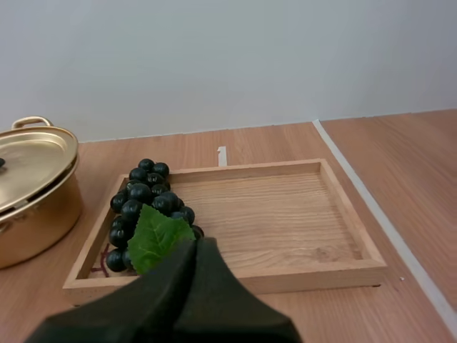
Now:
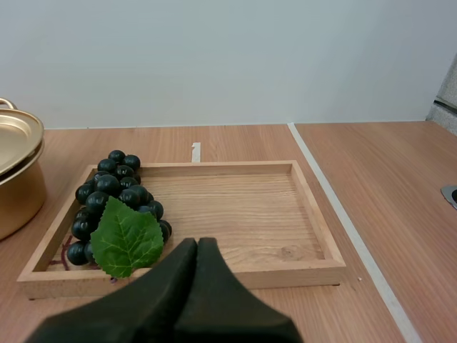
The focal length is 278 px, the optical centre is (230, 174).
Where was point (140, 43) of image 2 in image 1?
[162, 54]
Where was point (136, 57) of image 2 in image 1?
[159, 67]
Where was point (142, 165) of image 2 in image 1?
[171, 172]
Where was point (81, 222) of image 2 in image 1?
[118, 230]
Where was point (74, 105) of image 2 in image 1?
[103, 118]
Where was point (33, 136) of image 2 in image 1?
[69, 150]
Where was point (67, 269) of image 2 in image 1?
[107, 275]
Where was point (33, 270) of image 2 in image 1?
[76, 278]
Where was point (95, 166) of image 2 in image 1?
[126, 176]
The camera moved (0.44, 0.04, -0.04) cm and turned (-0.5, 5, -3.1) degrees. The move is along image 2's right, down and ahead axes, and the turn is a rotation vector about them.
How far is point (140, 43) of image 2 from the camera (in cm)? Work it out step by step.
Same point in image 1: (162, 54)
Lens distortion: small
Corrected for the turn = (162, 54) rotated by (0.5, -5, 3.1) degrees = (142, 44)
Disparity in x = 142 − 140 = 2 px, too small to triangulate
Depth ≈ 40.2 cm
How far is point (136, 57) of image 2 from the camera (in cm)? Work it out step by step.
Same point in image 1: (159, 67)
Lens distortion: small
Corrected for the turn = (159, 67) rotated by (0.5, -5, 3.1) degrees = (138, 57)
Disparity in x = 138 − 136 = 2 px, too small to triangulate
Depth ≈ 41.3 cm
